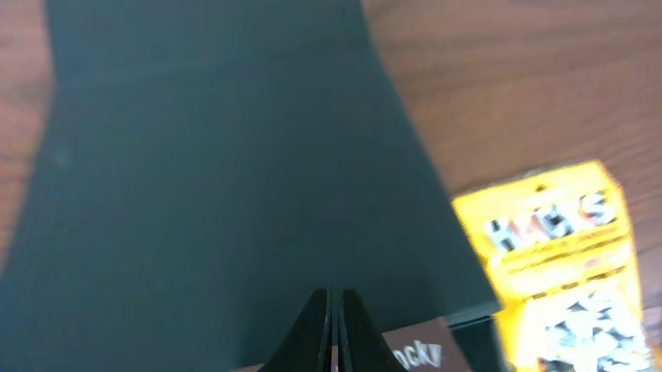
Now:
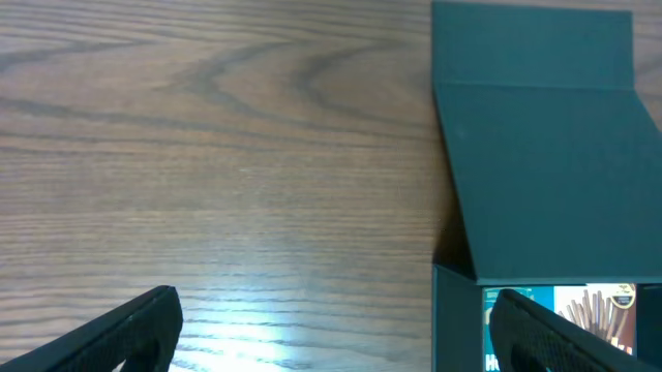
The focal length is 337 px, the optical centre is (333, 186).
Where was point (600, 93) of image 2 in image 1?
[319, 51]
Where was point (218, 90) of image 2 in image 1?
out of view
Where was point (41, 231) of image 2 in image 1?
out of view
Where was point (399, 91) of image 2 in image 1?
[5, 109]
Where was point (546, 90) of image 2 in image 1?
[235, 62]
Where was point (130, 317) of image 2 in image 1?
on the gripper
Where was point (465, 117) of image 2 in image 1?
[84, 127]
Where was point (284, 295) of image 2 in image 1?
out of view
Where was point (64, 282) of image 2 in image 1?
out of view
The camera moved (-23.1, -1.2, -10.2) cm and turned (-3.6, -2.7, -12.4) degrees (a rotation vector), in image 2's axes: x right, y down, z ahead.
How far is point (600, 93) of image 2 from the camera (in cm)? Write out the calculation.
In image 1: (319, 51)
Lens distortion: small
Corrected for the turn = (319, 51) rotated by (3.6, 2.7, 12.4) degrees = (367, 28)
Shift in x = 367 − 600 = -233 px
Pixels from centre = 367 − 333 = 34 px
Depth = (focal length × move right − pixels from centre × move ahead) / shift = (337 × (-23.1) − 34 × (-10.2)) / (-233) = (-7784.7 − (-346.8)) / (-233) = -7437.9 / (-233) = 31.9 cm
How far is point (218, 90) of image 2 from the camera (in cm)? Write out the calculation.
In image 1: out of view, so can't triangulate
Estimated depth ≈ 29.4 cm
